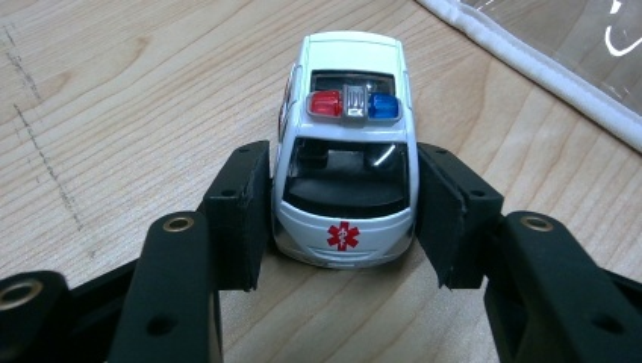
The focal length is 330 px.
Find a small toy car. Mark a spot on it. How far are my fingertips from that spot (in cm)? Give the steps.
Where the fingertips would meet: pixel (335, 167), depth ≈ 10.8 cm
Small toy car: pixel (345, 173), depth ≈ 8.8 cm
Ahead = object depth - fingertip depth = 8.8 - 10.8 = -2.0 cm
Right of the fingertips ≈ 0.2 cm
Down from the fingertips ≈ 0.2 cm
Distance = √(ahead² + right² + down²) = √((-2.0)² + 0.2² + 0.2²) = 2.0 cm
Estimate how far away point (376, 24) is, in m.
0.148
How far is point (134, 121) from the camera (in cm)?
12.2
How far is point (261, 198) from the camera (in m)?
0.086
